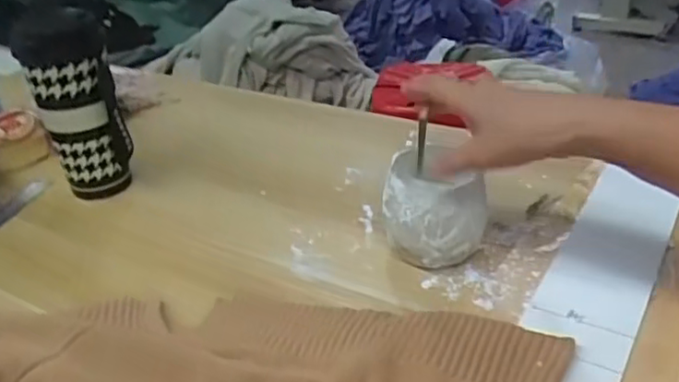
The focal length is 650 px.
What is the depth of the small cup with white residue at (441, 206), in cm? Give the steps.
Edges: (434, 144), (434, 269)
Physical size ~ 10.7 cm
Size in pixels = 269 - 144 = 125 px
Distance = focal length * physical size / size in pixels = 650 * 10.7 / 125 = 55.6 cm
